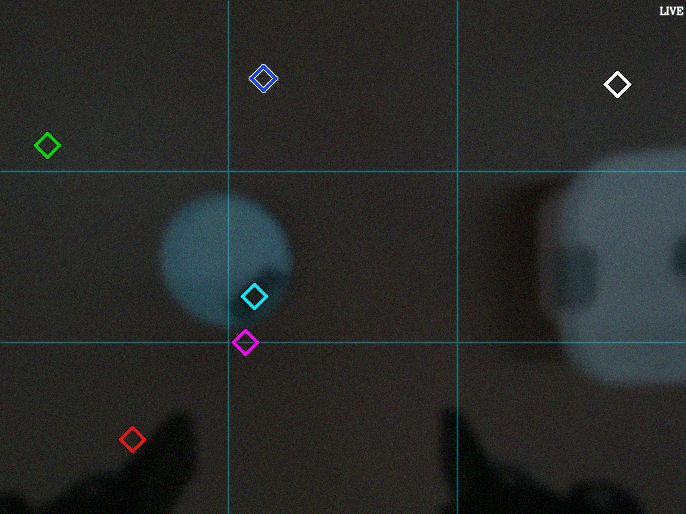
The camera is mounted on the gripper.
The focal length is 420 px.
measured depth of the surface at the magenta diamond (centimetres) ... 61.4
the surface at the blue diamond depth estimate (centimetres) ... 55.8
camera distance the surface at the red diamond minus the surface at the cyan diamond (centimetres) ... 8.9
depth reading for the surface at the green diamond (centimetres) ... 59.2
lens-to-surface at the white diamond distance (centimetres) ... 52.9
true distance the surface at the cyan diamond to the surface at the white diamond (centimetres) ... 54.8
